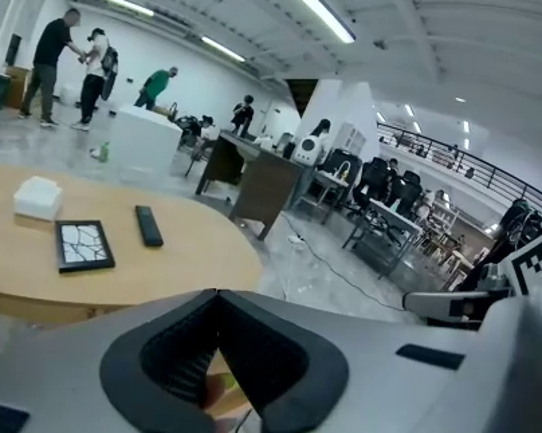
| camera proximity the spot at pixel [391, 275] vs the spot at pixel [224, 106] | The spot at pixel [391, 275] |
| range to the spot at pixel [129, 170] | 173 cm |
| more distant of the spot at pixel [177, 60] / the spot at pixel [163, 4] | The spot at pixel [177, 60] |
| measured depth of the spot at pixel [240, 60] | 432 cm |
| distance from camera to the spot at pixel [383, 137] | 432 cm |
